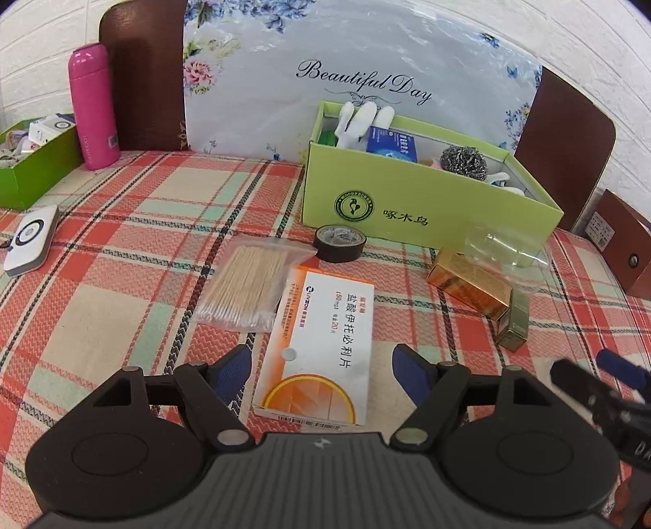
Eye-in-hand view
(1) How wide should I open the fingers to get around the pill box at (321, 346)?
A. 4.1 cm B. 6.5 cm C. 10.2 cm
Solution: B
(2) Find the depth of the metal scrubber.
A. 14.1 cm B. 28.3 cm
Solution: B
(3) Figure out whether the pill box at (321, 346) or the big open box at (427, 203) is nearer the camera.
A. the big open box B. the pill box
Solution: B
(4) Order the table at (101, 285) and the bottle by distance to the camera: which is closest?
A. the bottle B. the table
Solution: B
